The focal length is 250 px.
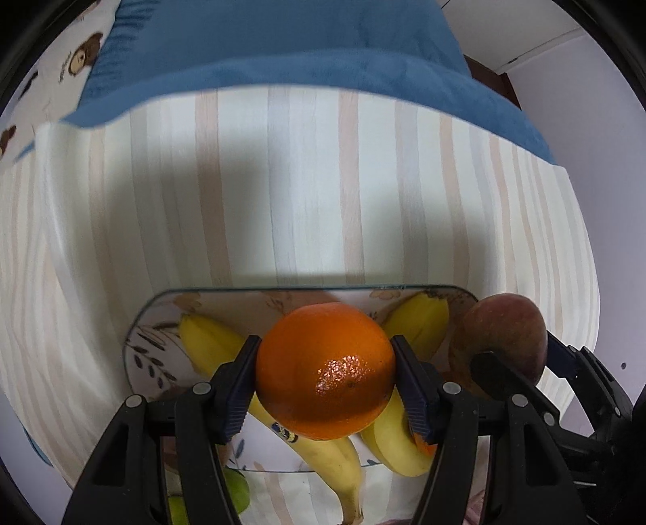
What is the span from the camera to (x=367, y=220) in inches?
5.49

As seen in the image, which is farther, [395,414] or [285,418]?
[395,414]

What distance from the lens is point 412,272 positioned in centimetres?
14.6

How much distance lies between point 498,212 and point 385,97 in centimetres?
12.2

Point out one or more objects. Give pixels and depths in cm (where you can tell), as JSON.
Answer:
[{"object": "held orange", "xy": [325, 371], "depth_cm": 8.2}, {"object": "green fruit", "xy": [238, 491]}, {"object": "tray", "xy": [145, 323], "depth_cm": 11.9}, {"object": "bananas", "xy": [210, 343], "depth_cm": 11.5}]

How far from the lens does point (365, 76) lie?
0.394ft

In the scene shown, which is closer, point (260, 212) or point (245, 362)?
point (245, 362)

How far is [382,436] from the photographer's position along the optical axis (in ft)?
0.431

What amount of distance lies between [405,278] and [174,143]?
0.509 ft

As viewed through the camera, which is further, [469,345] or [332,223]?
[332,223]

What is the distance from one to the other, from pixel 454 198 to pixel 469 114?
84mm

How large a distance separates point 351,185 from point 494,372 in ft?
0.398

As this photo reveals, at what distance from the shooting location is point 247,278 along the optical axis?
5.04 inches

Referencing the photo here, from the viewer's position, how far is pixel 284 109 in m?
0.111

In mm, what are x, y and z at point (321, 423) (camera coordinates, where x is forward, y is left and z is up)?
(82, 1, -57)

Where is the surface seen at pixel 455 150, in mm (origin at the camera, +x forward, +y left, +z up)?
(142, -95, 90)

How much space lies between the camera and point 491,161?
0.494ft

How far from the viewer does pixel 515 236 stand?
0.161 m
